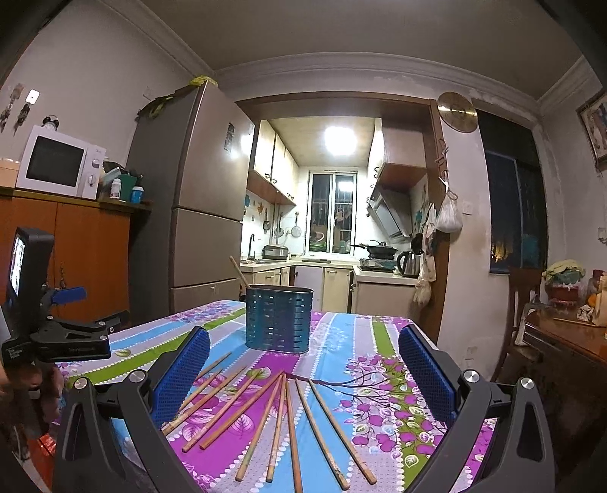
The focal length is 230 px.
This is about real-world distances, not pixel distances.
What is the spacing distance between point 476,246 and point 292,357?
141.6 cm

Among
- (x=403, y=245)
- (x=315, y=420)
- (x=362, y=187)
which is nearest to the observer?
(x=315, y=420)

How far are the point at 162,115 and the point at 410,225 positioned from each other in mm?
2261

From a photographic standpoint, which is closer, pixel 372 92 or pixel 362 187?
pixel 372 92

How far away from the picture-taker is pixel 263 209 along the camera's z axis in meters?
3.328

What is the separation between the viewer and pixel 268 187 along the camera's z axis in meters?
2.601

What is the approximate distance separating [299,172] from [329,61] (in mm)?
2327

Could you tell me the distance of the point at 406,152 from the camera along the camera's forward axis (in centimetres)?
156.8

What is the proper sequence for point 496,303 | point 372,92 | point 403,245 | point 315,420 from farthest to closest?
point 403,245, point 372,92, point 496,303, point 315,420

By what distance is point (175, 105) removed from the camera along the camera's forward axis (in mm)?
927

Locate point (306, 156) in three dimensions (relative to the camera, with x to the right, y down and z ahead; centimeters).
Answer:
(6.5, -149.6, 321.9)

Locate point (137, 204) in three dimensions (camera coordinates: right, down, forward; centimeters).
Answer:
(-74.9, -24.2, 84.7)

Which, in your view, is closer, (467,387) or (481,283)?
(467,387)

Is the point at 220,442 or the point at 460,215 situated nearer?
the point at 220,442

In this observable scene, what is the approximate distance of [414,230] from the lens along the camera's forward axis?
2.054 meters

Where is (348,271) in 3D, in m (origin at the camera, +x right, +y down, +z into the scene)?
(0.606, 0.176, 3.060)

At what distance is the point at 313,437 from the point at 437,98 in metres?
2.008

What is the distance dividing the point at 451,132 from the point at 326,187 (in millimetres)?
2564

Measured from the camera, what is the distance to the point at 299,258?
3477 millimetres

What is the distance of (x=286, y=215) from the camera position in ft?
12.079

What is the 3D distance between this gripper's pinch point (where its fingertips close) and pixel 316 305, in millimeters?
3137

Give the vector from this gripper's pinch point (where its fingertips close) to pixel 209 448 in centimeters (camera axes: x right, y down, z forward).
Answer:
(-10.4, 17.4, 5.0)

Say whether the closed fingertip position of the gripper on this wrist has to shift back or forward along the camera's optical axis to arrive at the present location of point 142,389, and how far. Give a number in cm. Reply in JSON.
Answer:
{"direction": "back", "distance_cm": 6.9}

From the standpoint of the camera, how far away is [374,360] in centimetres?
43.6

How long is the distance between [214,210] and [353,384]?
104.2cm

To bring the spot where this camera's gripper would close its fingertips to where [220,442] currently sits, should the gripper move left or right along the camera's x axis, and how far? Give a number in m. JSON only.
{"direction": "left", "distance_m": 0.095}

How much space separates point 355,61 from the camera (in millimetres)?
1294
